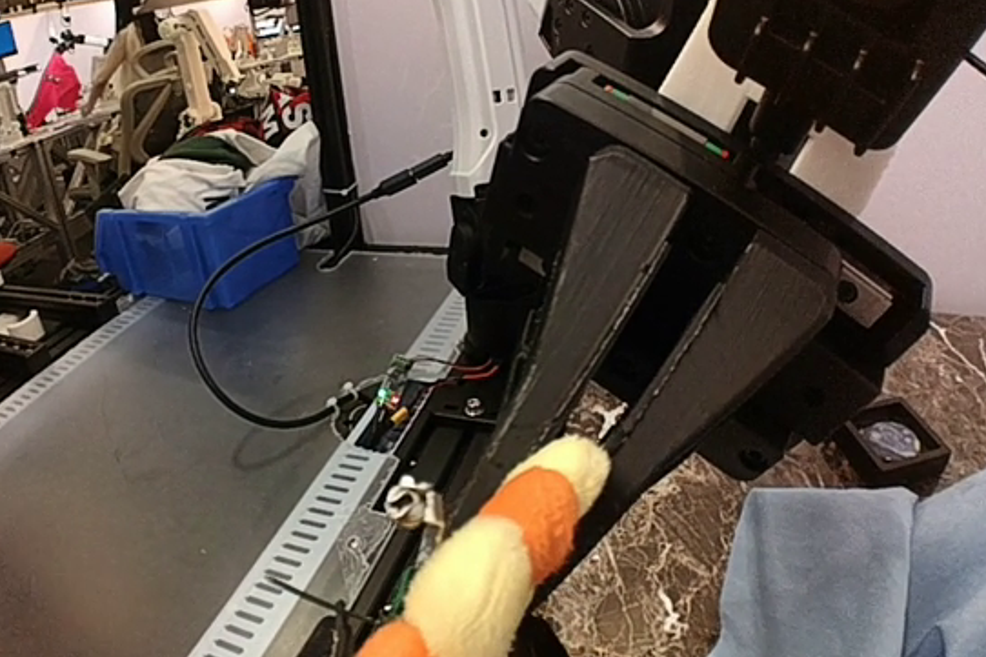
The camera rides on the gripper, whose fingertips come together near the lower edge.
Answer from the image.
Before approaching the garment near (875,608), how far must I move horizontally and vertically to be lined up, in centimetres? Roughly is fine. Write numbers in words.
sixteen centimetres right, then eight centimetres down
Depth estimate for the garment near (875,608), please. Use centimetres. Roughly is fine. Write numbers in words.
seventeen centimetres
